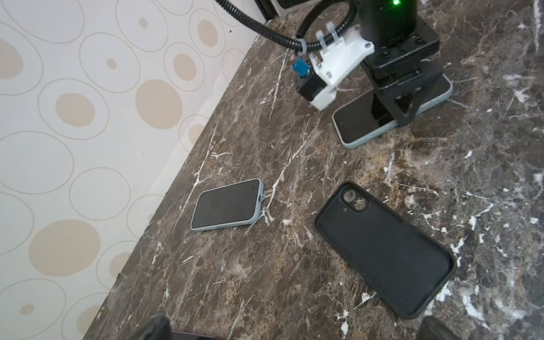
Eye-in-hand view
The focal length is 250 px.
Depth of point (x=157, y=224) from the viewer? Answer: Approximately 550 millimetres.
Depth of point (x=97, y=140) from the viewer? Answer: Approximately 542 millimetres.
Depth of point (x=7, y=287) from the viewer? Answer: Approximately 464 millimetres.
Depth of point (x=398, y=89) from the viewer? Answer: Approximately 250 millimetres.
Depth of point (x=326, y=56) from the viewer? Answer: Approximately 278 millimetres.
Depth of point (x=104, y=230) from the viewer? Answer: Approximately 559 millimetres.
